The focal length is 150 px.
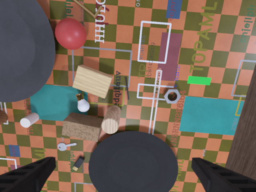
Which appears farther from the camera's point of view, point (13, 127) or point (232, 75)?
point (13, 127)

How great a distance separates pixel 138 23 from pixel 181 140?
29.0 cm

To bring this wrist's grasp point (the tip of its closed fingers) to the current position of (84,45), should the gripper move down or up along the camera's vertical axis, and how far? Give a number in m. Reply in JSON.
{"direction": "up", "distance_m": 0.153}

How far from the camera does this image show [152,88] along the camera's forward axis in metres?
0.35

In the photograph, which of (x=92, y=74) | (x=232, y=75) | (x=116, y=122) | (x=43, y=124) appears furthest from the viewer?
(x=43, y=124)

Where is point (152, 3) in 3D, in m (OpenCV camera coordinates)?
(0.048, -0.183, 0.303)

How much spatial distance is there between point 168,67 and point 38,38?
28.1cm

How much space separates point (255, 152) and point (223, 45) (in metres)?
1.54

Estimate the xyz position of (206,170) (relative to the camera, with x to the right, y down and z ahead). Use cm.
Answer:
(4.5, 4.3, 8.9)

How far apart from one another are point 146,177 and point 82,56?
13.72 inches

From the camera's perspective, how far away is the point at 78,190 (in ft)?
1.42

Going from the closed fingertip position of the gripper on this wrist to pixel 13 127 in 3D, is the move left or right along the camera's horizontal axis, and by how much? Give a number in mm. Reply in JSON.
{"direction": "left", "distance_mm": 285}

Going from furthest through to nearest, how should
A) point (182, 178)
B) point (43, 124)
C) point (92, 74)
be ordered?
point (182, 178) → point (43, 124) → point (92, 74)

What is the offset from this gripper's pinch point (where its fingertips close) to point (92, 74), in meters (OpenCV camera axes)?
(-0.070, -0.090, 0.210)

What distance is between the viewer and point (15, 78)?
0.34 m

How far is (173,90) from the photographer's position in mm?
332

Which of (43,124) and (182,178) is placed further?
(182,178)

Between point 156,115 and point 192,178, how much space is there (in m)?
0.21

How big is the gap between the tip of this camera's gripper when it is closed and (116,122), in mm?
186

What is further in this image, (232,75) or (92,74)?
(232,75)

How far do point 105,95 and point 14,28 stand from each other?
9.11 inches

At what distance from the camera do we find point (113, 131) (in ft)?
0.97

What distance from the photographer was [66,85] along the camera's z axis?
1.154ft

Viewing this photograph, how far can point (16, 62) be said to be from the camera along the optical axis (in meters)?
0.34

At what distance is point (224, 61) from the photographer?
329 millimetres

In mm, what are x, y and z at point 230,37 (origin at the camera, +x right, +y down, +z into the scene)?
(210, -121, 316)

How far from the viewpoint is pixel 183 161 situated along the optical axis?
1.310 ft
